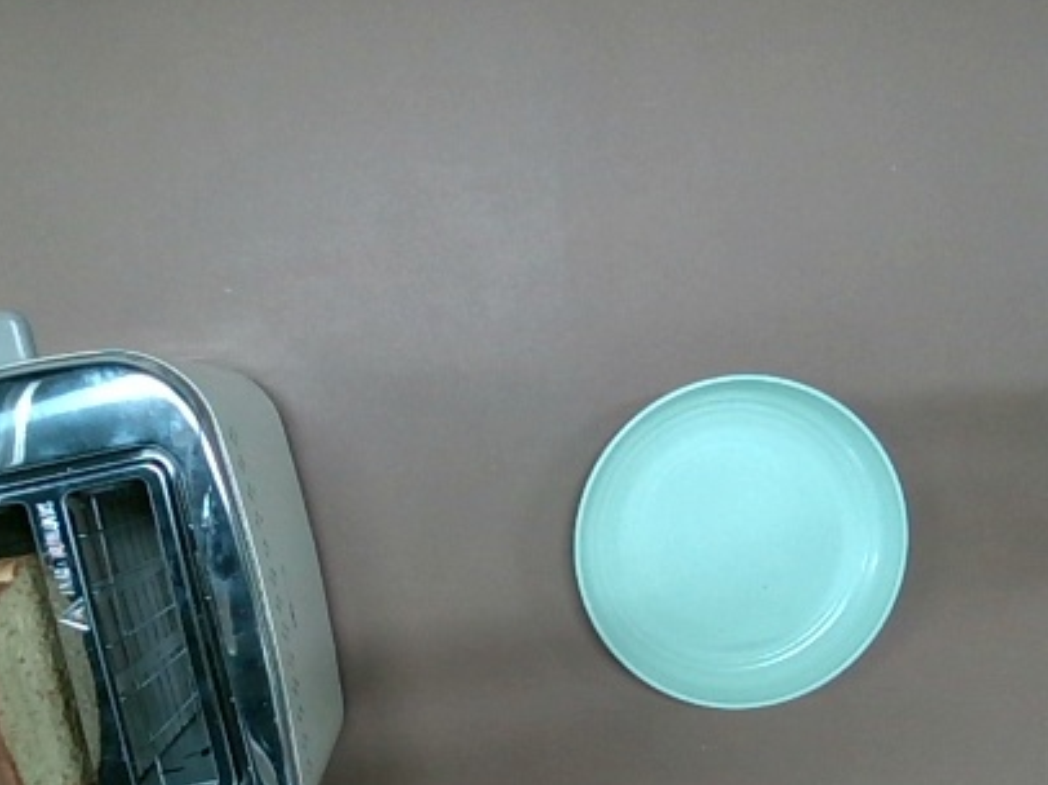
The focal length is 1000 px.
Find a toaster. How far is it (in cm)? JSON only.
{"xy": [135, 471], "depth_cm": 41.5}
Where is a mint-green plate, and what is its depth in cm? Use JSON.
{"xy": [742, 509], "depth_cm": 60.5}
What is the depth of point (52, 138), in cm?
57.8
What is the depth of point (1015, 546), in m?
0.616
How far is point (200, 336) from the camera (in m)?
0.592
